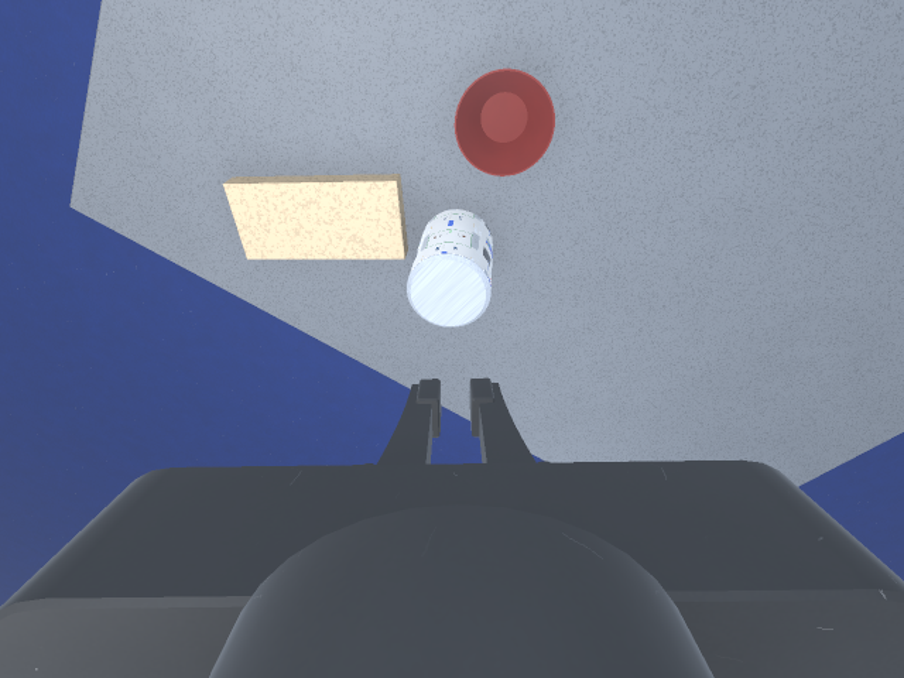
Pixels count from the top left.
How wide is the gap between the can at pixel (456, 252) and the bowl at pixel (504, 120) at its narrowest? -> 0.049 metres
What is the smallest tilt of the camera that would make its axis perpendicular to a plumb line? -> 54°
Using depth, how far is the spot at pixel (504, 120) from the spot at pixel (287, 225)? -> 0.235 metres
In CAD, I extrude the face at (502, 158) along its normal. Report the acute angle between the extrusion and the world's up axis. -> 57°
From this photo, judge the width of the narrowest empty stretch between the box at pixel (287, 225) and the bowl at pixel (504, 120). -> 0.070 metres
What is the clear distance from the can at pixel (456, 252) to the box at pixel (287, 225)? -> 0.016 metres
